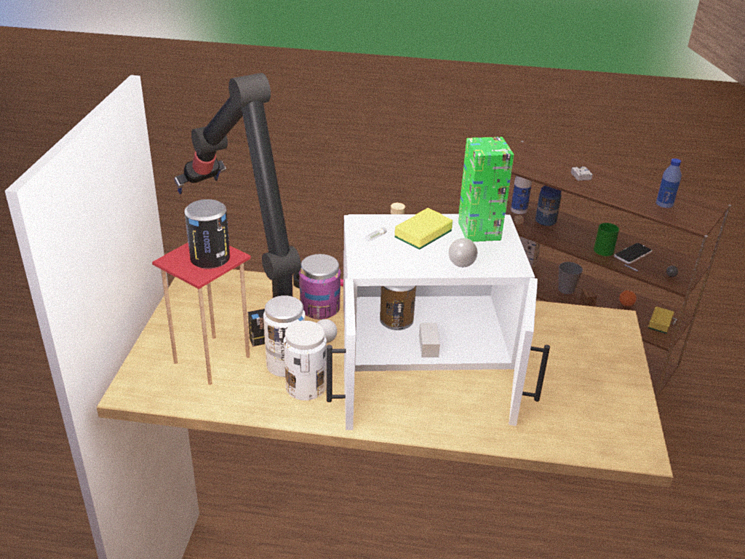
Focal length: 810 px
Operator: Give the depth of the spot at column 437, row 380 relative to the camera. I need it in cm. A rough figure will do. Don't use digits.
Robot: one hundred sixty-three centimetres
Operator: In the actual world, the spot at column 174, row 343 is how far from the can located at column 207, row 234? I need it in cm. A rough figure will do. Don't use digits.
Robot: twenty-nine centimetres
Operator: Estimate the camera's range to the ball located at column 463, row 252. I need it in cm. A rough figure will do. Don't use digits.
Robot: one hundred fifty-one centimetres
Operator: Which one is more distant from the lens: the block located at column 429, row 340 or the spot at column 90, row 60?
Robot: the spot at column 90, row 60
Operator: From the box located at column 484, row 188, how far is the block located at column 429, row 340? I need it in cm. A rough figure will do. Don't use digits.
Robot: thirty-three centimetres
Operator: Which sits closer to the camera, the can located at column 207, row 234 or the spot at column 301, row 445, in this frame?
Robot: the can located at column 207, row 234
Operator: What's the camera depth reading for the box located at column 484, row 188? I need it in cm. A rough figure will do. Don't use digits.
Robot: one hundred fifty-six centimetres
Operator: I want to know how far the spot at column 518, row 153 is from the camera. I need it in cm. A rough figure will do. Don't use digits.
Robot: three hundred three centimetres
